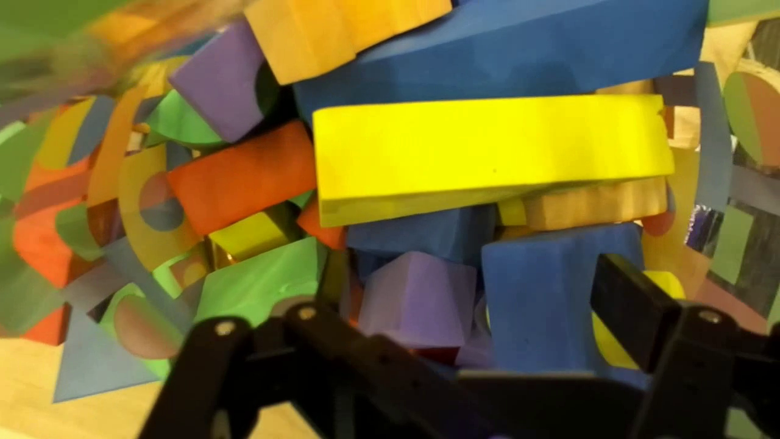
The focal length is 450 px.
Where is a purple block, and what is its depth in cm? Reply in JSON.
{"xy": [418, 296], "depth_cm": 20.7}
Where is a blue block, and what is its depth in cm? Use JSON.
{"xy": [507, 47], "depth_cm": 19.2}
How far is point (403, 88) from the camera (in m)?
0.204
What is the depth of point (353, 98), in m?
0.209
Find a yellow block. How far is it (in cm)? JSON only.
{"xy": [418, 157], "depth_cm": 17.4}
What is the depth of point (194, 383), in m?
0.088
